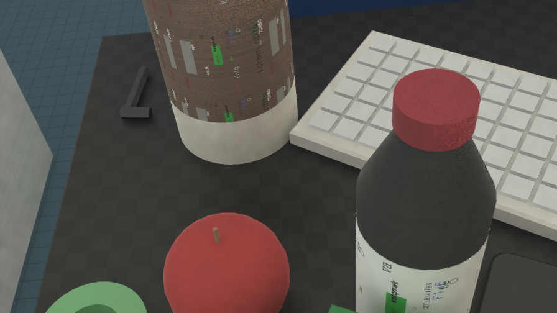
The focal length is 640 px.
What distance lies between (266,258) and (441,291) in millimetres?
92

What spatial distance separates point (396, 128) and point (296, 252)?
0.174 metres

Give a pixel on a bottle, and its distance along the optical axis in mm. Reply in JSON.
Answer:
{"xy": [424, 202], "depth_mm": 238}

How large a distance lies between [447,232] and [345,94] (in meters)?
0.228

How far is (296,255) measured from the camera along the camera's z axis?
387mm

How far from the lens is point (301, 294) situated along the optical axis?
368mm

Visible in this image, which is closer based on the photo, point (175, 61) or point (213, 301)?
point (213, 301)

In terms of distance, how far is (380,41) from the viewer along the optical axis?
0.496 metres

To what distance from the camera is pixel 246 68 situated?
38.7cm

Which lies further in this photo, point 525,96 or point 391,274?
point 525,96

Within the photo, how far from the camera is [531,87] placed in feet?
1.463

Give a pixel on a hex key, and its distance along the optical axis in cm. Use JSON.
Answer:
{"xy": [134, 98], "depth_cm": 49.0}

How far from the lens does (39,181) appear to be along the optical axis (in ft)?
5.318

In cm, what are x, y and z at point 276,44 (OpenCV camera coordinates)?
(-0.1, -6.8, 39.2)

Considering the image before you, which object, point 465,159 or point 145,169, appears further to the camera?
point 145,169

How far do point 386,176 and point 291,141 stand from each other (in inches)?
8.13

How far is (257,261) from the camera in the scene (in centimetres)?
31.9

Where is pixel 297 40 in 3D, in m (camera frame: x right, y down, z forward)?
(0.016, -0.096, 0.535)

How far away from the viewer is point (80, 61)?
2016mm
